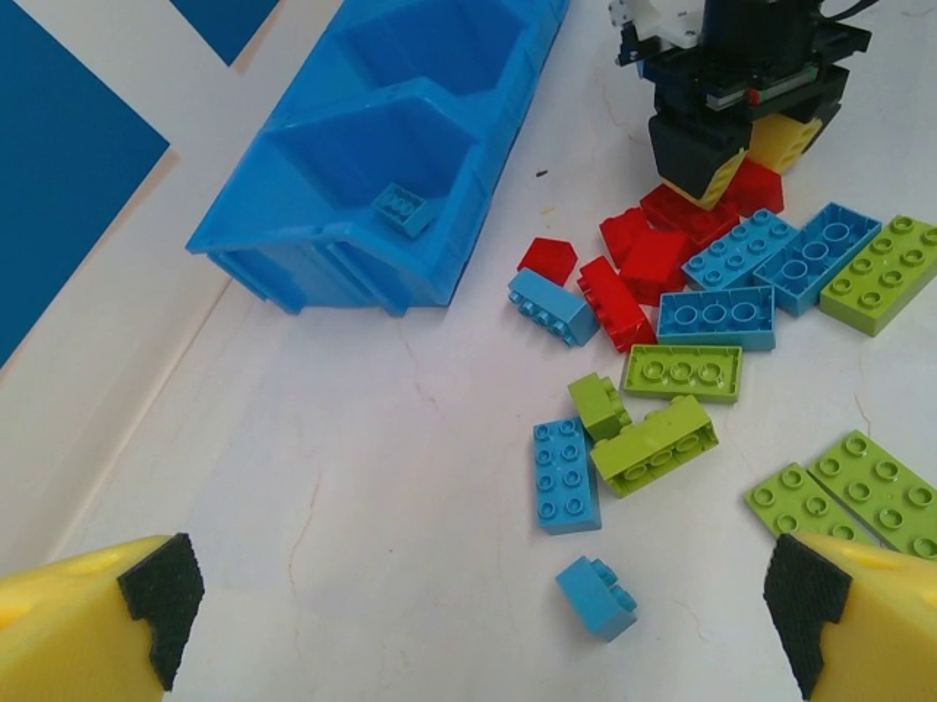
<question>Estimate how far the small light blue brick @ (542,300) sits to the left or right of the gripper tips. Spell it out.</question>
<answer>Right: two inches.</answer>
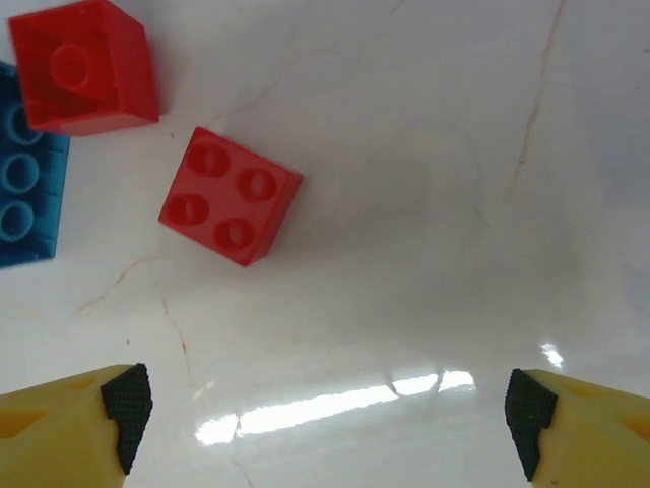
<question>Estimate how far the small red square plastic brick @ (229,200) sits to the left or right of the gripper tips. Spell it out.</question>
<answer>Left: one inch.</answer>
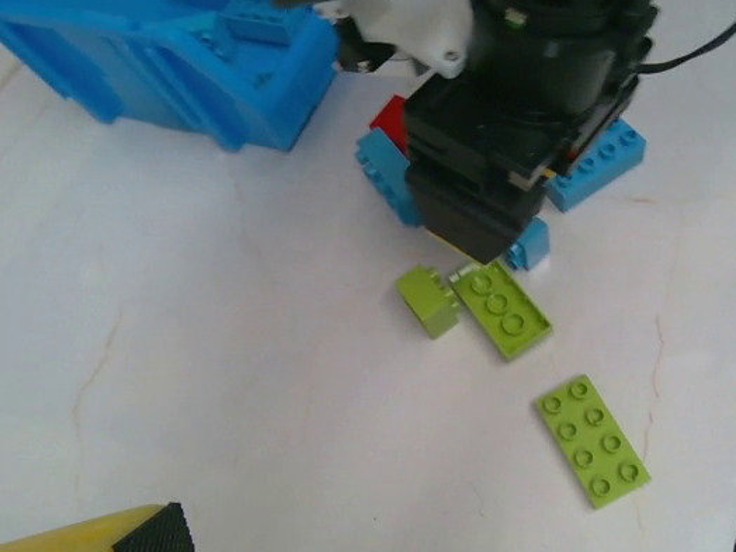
<question>Estimate how far the lime green lego @ (600,454) sits to the left or right of the gripper tips. Spell it out.</question>
<answer>Right: three inches.</answer>
